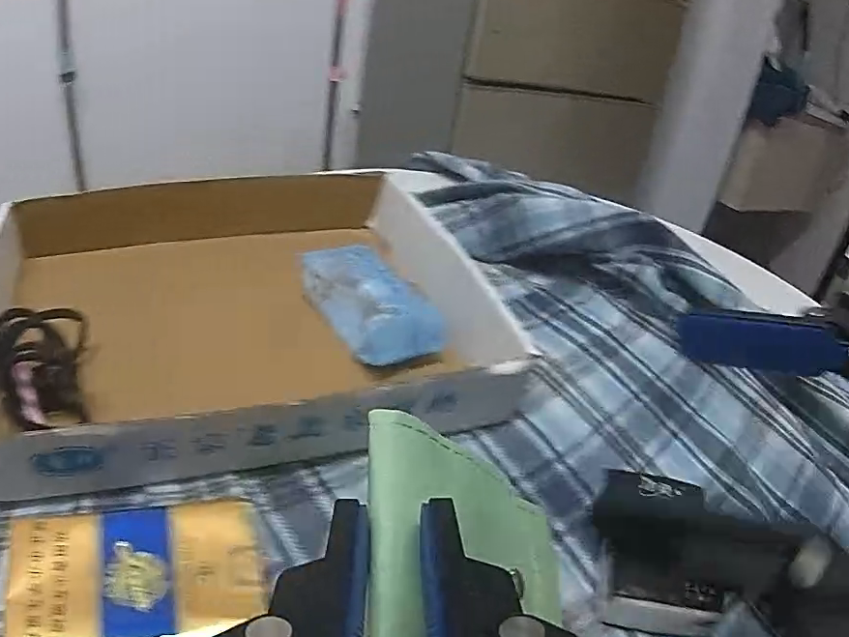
If the cardboard box at (238, 453) were nudged away from the picture's centre line, which way would it travel, left or right?

left

In a camera coordinate system whose z axis points into the scene, would the blue tissue pack sit at a lower z than the green snap pouch?

no

For a time-of-flight sensor at the lens, would the blue tissue pack or the green snap pouch return its echo later? Answer the green snap pouch or the blue tissue pack.

the blue tissue pack

Which of the green snap pouch or the blue tissue pack has the larger y coordinate if y increases downward in the image?

the green snap pouch

